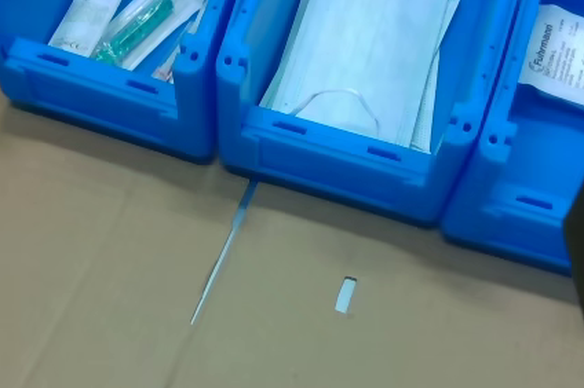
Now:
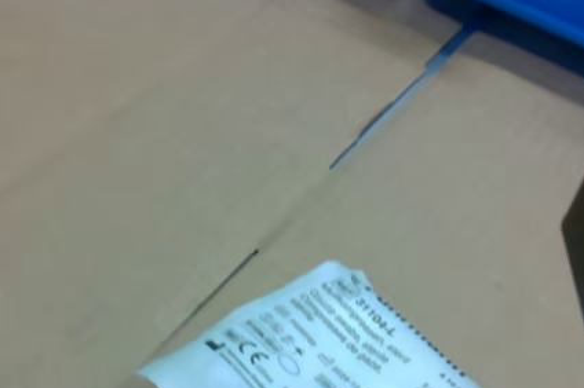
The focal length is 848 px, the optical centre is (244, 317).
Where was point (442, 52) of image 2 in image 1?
[240, 208]
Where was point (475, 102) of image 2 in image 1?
[265, 243]
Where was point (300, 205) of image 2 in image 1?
[180, 355]
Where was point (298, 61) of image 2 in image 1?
[155, 246]
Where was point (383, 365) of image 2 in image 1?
out of view
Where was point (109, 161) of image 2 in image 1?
[68, 360]
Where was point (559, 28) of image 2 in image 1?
[304, 182]
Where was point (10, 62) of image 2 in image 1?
out of view
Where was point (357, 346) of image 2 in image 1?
out of view
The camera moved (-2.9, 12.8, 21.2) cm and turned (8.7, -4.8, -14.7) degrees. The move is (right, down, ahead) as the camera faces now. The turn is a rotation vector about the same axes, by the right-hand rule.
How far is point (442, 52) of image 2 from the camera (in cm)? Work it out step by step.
In image 1: (240, 208)
Lens distortion: small
With the camera's turn undone = (240, 208) rotated by (-8.7, 4.8, 14.7) degrees = (322, 347)
Parallax in y = 347 - 52 = 295 px
Pixels from centre = 347 - 317 = 30 px
Depth = (focal length × move down - pixels from centre × move ahead) / parallax = (848 × 12.8 - 30 × 21.2) / 295 = (10854.4 - 636) / 295 = 10218.4 / 295 = 34.6 cm
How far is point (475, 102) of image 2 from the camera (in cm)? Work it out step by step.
In image 1: (265, 243)
Lens distortion: small
With the camera's turn undone = (265, 243) rotated by (-8.7, 4.8, 14.7) degrees = (337, 388)
Parallax in y = 388 - 102 = 286 px
Pixels from centre = 388 - 317 = 71 px
Depth = (focal length × move down - pixels from centre × move ahead) / parallax = (848 × 12.8 - 71 × 21.2) / 286 = (10854.4 - 1505.2) / 286 = 9349.2 / 286 = 32.7 cm
